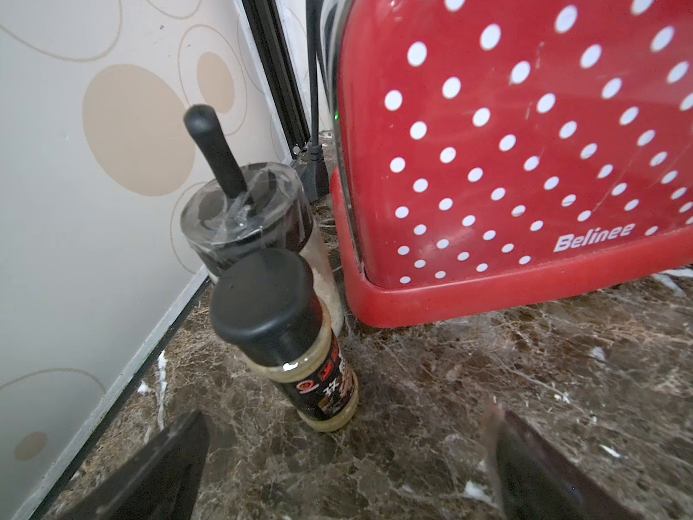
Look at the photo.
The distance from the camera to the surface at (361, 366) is 19 centimetres.
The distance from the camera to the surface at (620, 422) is 15 centimetres.
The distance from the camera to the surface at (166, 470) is 8 centimetres.
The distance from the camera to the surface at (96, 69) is 23 centimetres.
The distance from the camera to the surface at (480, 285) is 18 centimetres.
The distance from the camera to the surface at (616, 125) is 12 centimetres.
